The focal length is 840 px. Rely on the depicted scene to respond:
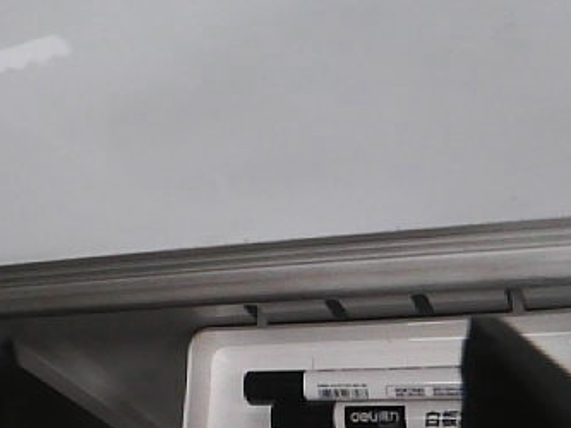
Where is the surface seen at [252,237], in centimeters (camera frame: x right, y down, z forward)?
(-1.1, 0.7, 27.3)

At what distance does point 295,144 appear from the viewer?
0.844 feet

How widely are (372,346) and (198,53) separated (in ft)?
0.680

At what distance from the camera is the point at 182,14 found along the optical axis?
0.251 m

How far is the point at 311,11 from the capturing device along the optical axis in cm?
24.1

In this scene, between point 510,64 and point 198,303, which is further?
point 198,303

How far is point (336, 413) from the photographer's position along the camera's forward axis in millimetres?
406

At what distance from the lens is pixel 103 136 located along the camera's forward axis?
27.3cm

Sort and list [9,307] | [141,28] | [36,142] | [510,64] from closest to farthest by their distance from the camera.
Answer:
[510,64] < [141,28] < [36,142] < [9,307]

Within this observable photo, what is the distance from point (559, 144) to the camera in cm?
23.8

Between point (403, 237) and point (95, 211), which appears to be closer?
point (403, 237)

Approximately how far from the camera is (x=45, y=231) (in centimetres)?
29.3

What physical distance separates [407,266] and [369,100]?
0.052 metres

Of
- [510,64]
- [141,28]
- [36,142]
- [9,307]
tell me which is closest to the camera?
[510,64]

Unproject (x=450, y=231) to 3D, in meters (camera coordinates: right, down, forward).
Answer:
(0.049, 0.005, 0.255)

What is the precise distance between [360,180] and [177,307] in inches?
3.08

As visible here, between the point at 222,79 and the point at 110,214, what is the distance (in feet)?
0.211

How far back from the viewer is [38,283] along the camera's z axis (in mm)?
299

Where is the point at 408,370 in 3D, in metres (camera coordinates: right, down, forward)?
(0.057, 0.073, 0.404)

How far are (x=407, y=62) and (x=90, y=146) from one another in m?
0.108

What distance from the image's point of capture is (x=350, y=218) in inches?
10.31

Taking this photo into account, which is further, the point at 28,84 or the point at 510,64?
the point at 28,84

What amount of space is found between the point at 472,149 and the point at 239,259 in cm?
8.3
